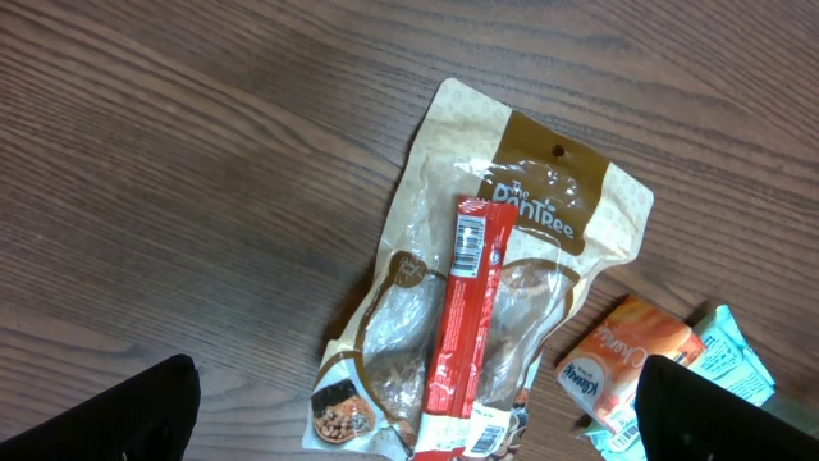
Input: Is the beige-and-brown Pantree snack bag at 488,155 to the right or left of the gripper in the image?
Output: right
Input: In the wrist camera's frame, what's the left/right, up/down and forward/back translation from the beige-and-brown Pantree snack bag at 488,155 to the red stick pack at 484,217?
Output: left: 0.4 cm, down: 3.4 cm and back: 0.9 cm
